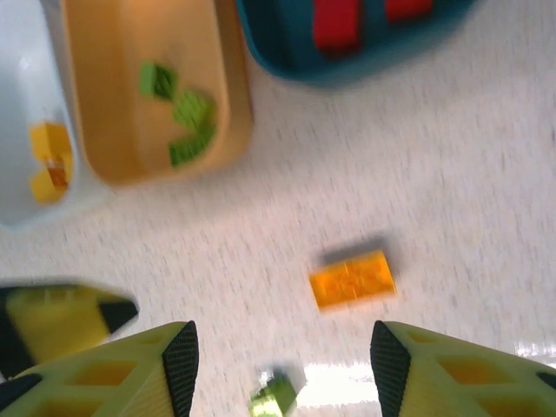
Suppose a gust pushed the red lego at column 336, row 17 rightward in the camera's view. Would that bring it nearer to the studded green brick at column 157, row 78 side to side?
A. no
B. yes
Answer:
A
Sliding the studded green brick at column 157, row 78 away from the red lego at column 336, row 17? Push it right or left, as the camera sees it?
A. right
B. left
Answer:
B
